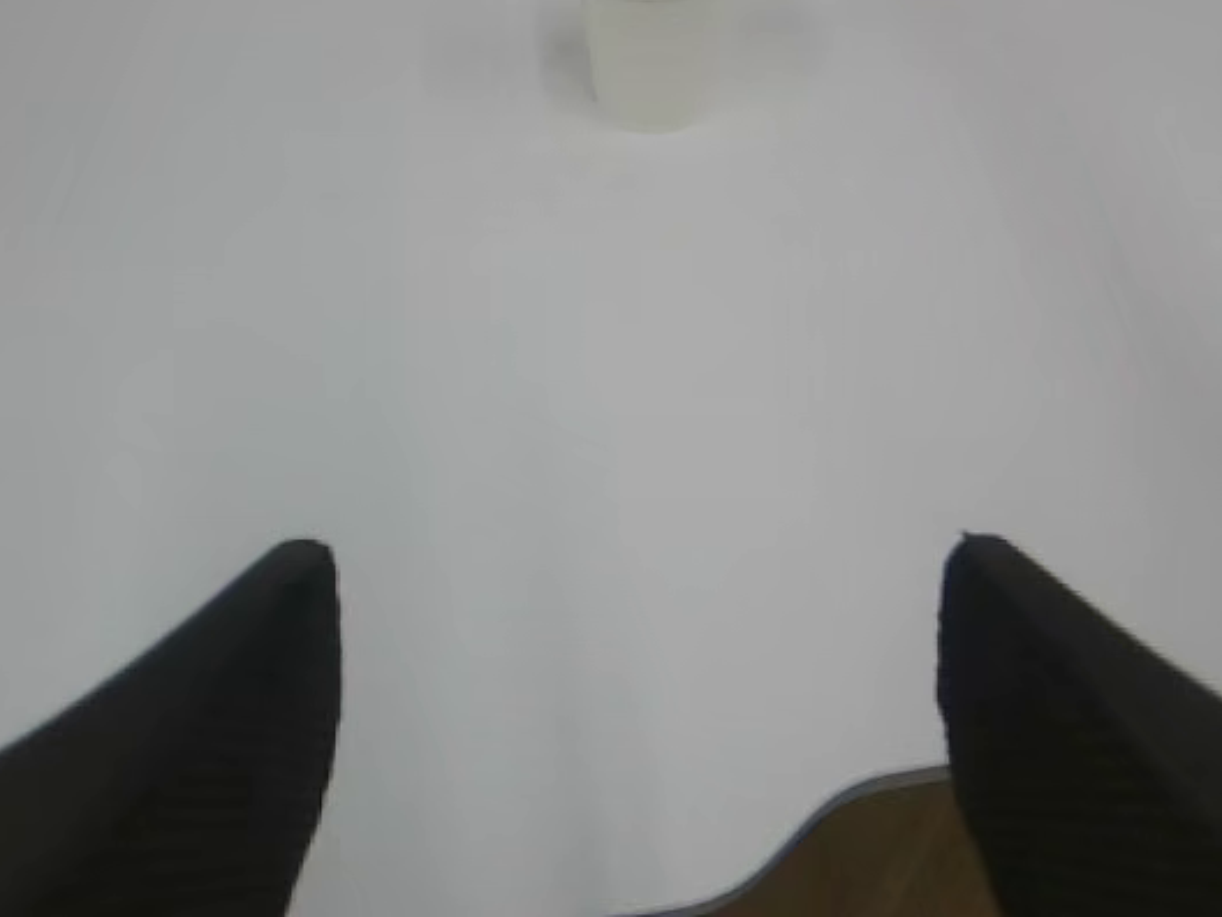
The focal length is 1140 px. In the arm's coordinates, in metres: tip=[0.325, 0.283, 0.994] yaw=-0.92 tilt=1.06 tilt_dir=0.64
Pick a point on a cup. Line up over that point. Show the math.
Cup: at (658, 1)
Spot straight below the gripper: below the image
Offset right in the image ≈ 0.014 m
Offset up in the image ≈ 0.340 m
Image right, in the arm's axes = (cos(yaw), sin(yaw)) = (cos(-0.92), sin(-0.92)) = (0.606, -0.796)
Image up, in the arm's axes = (-sin(yaw), cos(yaw)) = (0.796, 0.606)
Move = offset right × image right + offset up × image up = 0.014 × (0.606, -0.796) + 0.340 × (0.796, 0.606) = (0.279, 0.195) m
New position = tip + move = (0.325, 0.283) + (0.279, 0.195) = (0.604, 0.478) m
Distance to move = √(0.279² + 0.195²) = 0.340 m
Lined up to begin with (within 0.02 m)? 0.340 ≥ 0.02, so no
